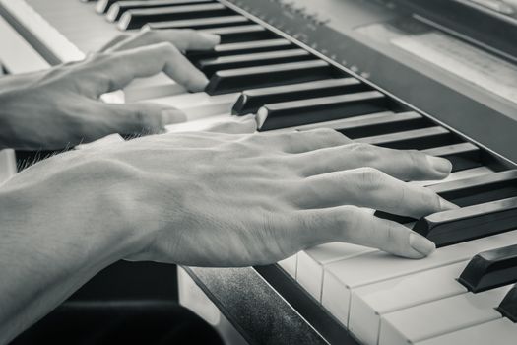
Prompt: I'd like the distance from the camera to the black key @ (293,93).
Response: Roughly 69.3cm.

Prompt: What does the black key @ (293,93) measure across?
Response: I'd estimate 1.0cm.

